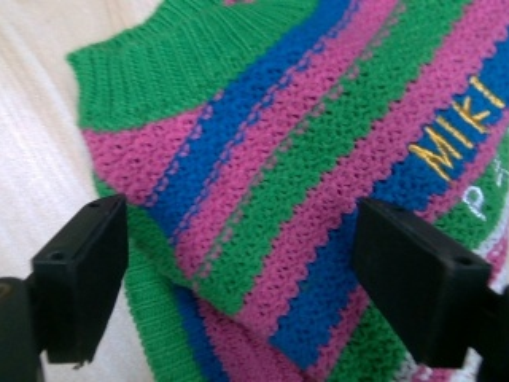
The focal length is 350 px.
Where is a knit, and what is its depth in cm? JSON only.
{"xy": [271, 110], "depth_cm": 9.8}
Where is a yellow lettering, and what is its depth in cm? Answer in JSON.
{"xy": [438, 159], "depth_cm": 9.5}
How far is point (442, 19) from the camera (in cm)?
11.7
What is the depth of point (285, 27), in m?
0.103
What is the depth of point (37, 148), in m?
0.128
